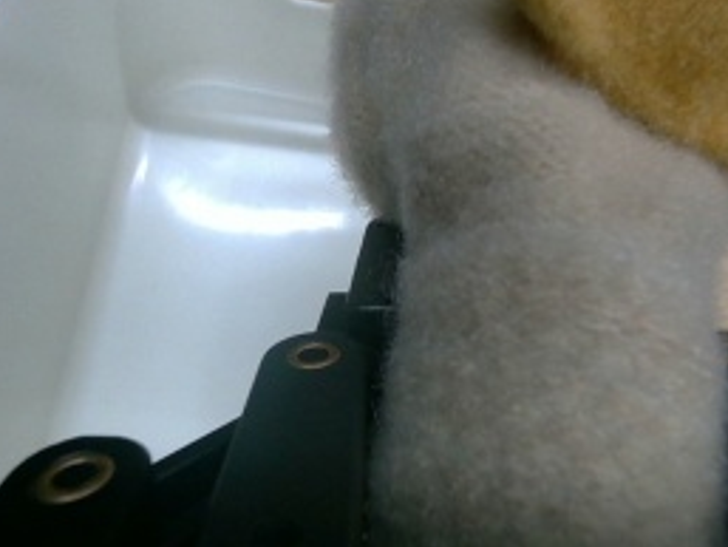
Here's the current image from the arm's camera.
Out of pixel x=94, y=420 and pixel x=457, y=233, which one is the farther away? Pixel x=94, y=420.
How far back from the lens is pixel x=80, y=483? Roughly 0.067 m.
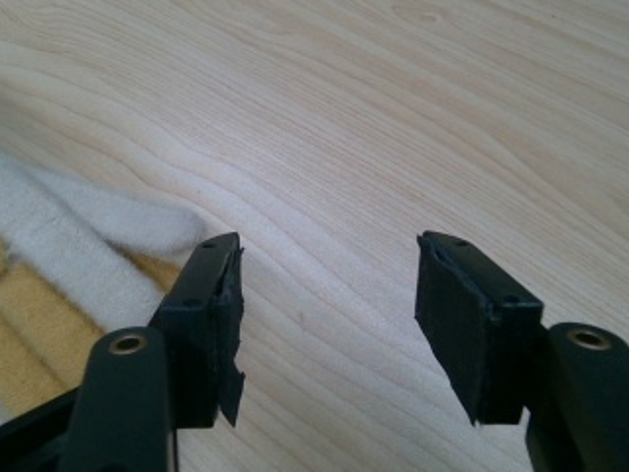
Out of pixel x=555, y=207 and pixel x=203, y=67, which one is the farther away? Pixel x=203, y=67.
How far back from the lens is pixel x=431, y=158? Roughly 0.210 m.
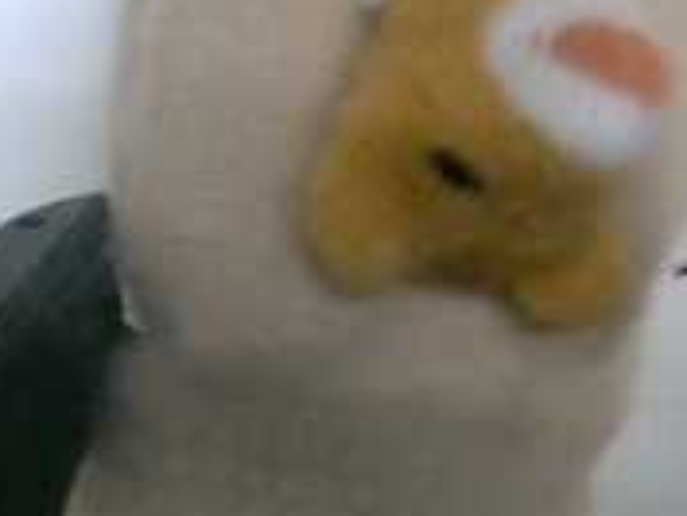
Out of pixel x=102, y=36 and pixel x=60, y=354, which one is the farther away? Pixel x=102, y=36.
How far back from the lens is pixel x=242, y=180? Roughly 0.085 m.
